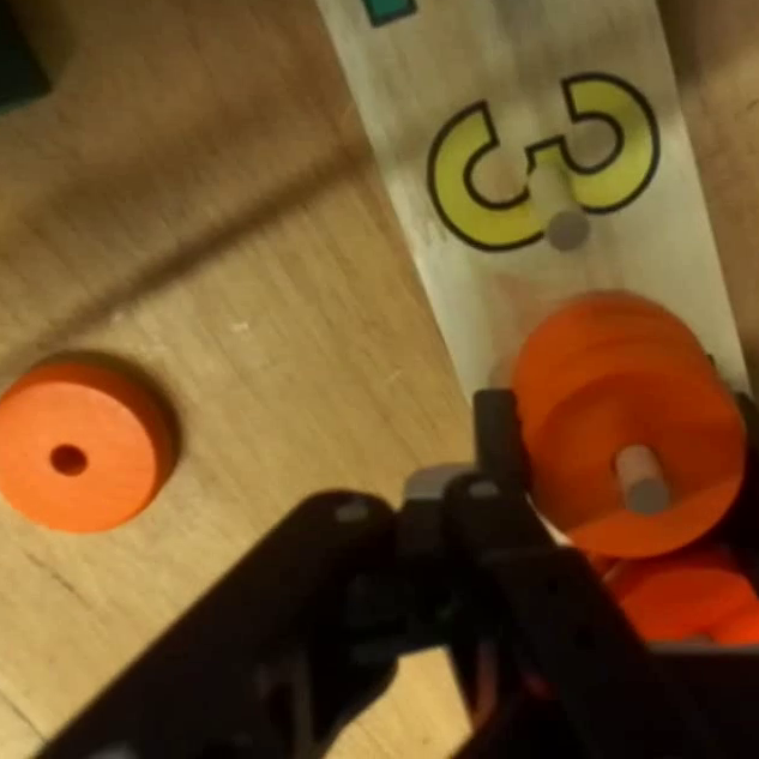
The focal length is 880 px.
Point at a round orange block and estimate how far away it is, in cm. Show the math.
Location: (76, 431)
Edges: (15, 383), (141, 510)
Size in pixels = sqrt((141 - 15)^2 + (510 - 383)^2) = 179 px
Real size: about 3.6 cm
Depth = focal length * real size / size in pixels = 880 * 3.6 / 179 = 17.7 cm
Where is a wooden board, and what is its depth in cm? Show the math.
Location: (507, 55)
Edges: (382, 174), (679, 101)
Size in pixels = sqrt((679 - 382)^2 + (174 - 101)^2) = 306 px
Real size: about 5.6 cm
Depth = focal length * real size / size in pixels = 880 * 5.6 / 306 = 16.1 cm
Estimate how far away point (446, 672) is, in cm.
21.2
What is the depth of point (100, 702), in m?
0.09
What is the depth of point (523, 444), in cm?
14.4
